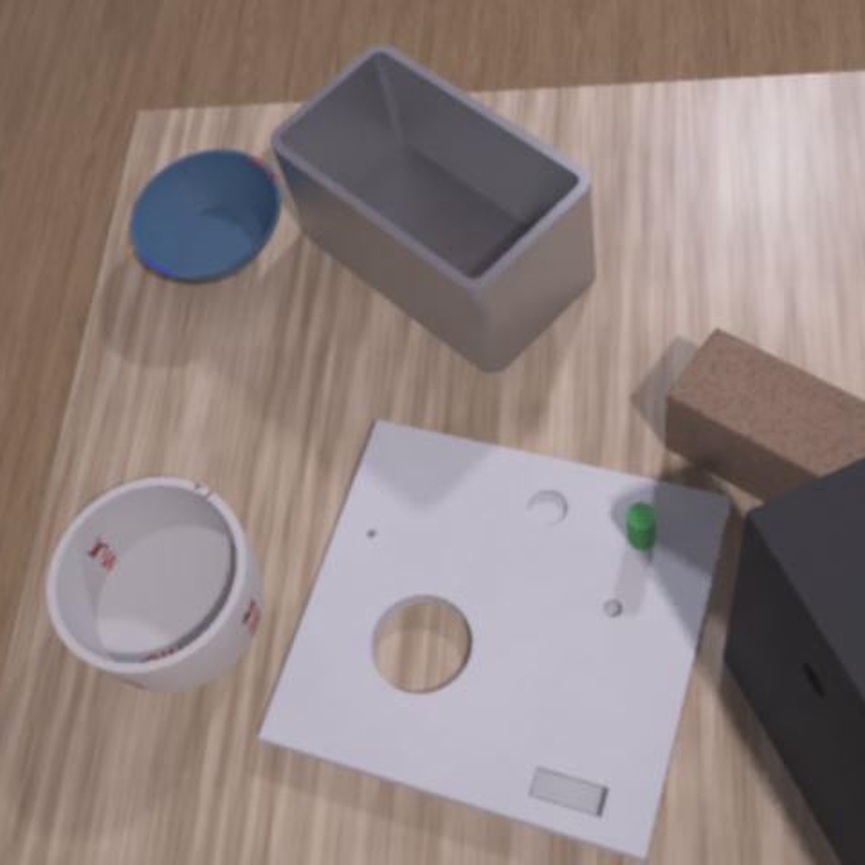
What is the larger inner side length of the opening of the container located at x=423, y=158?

13 cm

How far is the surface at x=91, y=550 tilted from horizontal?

85°

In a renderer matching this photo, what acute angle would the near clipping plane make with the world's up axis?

61°

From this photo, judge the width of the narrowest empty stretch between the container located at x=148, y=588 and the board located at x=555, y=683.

2 cm

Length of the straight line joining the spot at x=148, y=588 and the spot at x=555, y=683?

19 cm

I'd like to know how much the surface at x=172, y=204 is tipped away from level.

56°

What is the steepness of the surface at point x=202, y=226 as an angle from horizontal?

0°

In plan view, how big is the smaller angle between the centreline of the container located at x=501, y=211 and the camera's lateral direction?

45°

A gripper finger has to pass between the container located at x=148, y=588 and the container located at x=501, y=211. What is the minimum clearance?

13 cm

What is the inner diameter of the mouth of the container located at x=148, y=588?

8 cm

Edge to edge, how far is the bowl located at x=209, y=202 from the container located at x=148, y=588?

11 cm

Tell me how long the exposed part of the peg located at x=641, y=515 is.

2 cm

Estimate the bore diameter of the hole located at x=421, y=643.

4 cm

